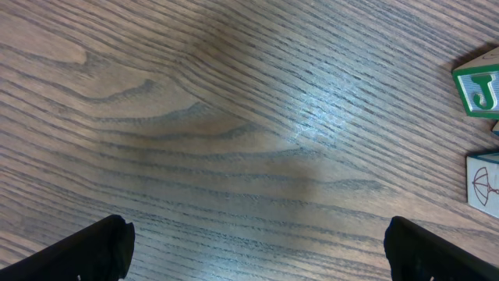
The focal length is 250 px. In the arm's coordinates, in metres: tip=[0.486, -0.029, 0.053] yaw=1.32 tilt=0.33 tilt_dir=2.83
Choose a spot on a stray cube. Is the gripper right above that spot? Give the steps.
Stray cube: pixel (475, 75)
Spot straight below the gripper: (246, 185)
Gap right in the picture ~ 0.115 m
Gap up in the picture ~ 0.064 m
Picture right, in the arm's axes = (cos(yaw), sin(yaw)) = (cos(1.32), sin(1.32)) = (0.248, 0.969)
Picture up, in the arm's axes = (-sin(yaw), cos(yaw)) = (-0.969, 0.248)
Move = gap right * picture right + gap up * picture up = 0.115 * (0.248, 0.969) + 0.064 * (-0.969, 0.248) = (-0.033, 0.127) m
Goal = tip + move = (0.486, -0.029) + (-0.033, 0.127) = (0.453, 0.098) m
Length of the move = sqrt((-0.033)**2 + 0.127**2) = 0.131 m
Lined up (within 0.02 m)? 0.131 >= 0.02, so no
